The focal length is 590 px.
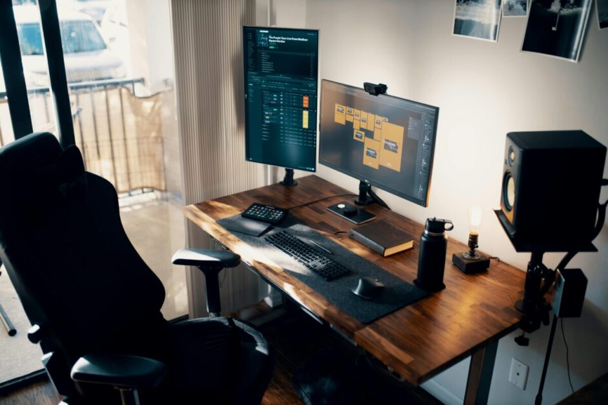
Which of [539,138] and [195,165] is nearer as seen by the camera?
[539,138]

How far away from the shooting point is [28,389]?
278 cm

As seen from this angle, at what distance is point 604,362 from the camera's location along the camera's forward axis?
81.4 inches

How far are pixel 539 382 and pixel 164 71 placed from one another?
2.14 meters

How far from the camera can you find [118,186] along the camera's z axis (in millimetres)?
2982

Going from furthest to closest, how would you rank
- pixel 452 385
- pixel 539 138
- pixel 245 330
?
pixel 452 385
pixel 245 330
pixel 539 138

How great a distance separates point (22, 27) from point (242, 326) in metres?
1.53

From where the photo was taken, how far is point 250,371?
6.28 feet

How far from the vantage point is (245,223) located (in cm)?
258

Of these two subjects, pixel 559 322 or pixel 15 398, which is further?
pixel 15 398

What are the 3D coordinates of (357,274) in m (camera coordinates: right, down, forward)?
(0.20, 0.27, 2.20)

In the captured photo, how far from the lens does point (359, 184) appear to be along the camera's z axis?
291 cm

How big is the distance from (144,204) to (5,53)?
3.28ft

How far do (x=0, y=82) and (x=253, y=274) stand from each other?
5.24ft

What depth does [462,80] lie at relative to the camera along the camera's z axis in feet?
7.64

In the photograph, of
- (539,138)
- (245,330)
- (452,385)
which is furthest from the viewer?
(452,385)

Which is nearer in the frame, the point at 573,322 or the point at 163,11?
the point at 573,322

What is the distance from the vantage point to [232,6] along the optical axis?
9.22 feet

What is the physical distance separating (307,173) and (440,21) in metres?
1.23

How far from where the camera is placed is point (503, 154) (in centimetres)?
222

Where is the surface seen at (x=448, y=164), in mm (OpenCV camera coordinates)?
(607, -161, 2482)

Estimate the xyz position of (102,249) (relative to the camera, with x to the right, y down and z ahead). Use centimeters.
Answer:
(-67, 16, 197)

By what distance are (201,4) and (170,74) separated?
0.38 meters
